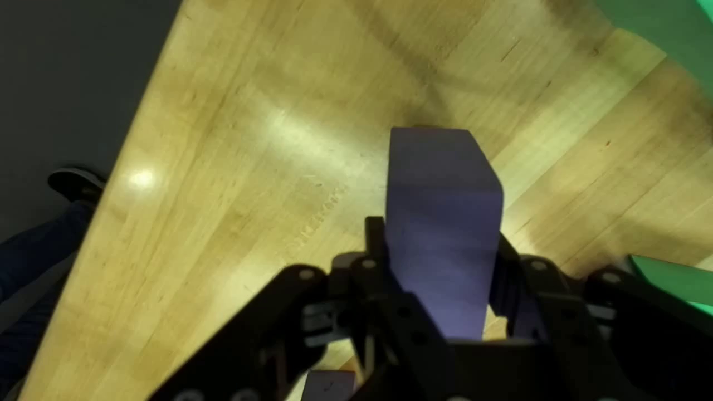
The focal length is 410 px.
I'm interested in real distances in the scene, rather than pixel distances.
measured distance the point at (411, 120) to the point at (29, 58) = 56.4 inches
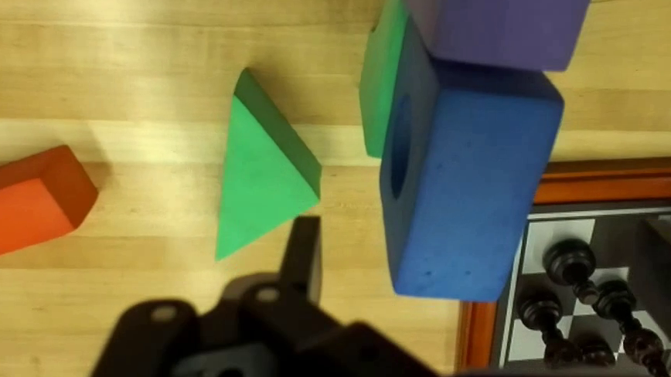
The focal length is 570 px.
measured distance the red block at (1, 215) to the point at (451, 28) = 10.4 inches
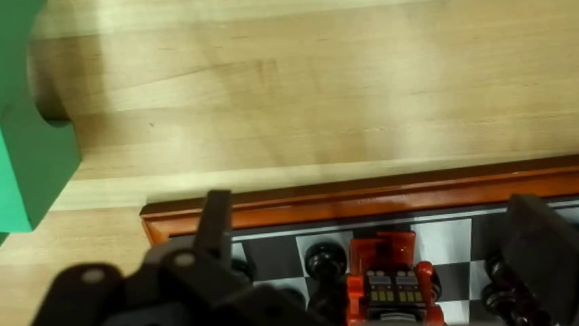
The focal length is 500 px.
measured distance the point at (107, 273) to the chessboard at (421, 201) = 10.4 inches
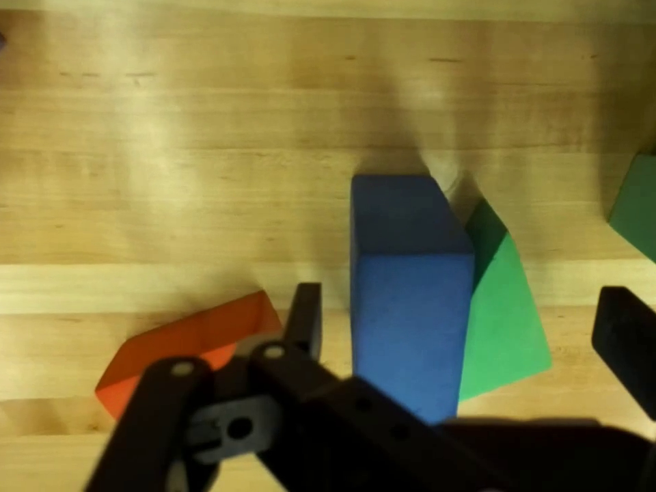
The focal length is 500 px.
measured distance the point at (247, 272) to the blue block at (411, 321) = 4.0 inches
